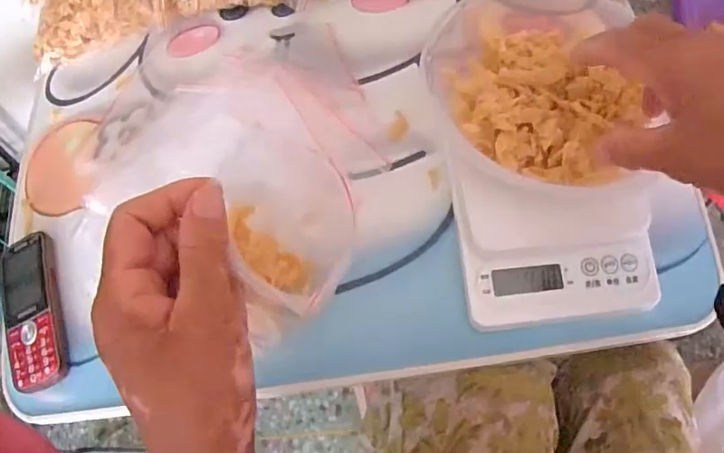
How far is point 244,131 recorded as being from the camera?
1.317ft

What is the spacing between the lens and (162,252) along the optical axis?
242 mm

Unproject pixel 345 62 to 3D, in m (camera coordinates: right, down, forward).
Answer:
(-0.017, -0.136, 0.449)

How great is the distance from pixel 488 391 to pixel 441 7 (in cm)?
32.5

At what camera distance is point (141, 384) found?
20.5 centimetres

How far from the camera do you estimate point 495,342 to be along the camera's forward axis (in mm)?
346

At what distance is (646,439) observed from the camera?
36.0 centimetres

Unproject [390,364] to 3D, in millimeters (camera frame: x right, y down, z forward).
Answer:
(17, 87, 347)

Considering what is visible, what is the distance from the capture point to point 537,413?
348mm

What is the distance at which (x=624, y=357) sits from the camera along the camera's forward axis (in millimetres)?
386

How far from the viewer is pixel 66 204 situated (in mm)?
425

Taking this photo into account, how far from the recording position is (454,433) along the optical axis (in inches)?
13.25

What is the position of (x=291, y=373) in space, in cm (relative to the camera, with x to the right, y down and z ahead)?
(-4.7, 9.3, 35.1)
